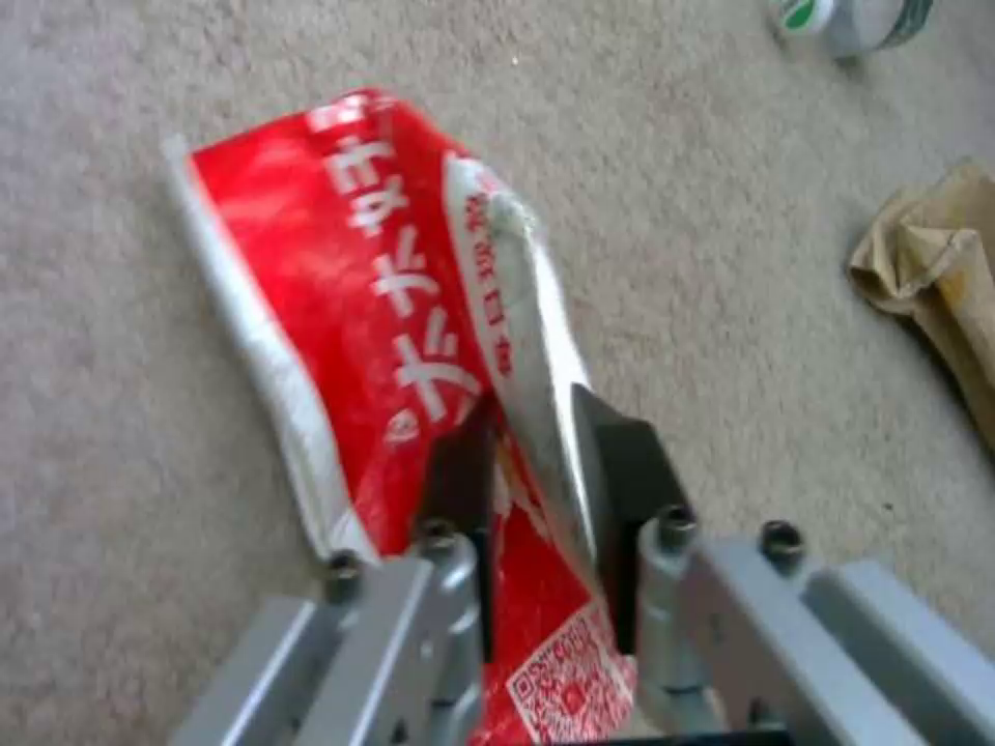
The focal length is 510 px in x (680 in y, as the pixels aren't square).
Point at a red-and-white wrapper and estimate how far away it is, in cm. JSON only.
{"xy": [381, 278], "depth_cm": 14.1}
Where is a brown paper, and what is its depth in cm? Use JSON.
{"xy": [924, 260], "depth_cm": 29.0}
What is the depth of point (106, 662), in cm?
10.4
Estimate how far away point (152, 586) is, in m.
0.111
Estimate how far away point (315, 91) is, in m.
0.170
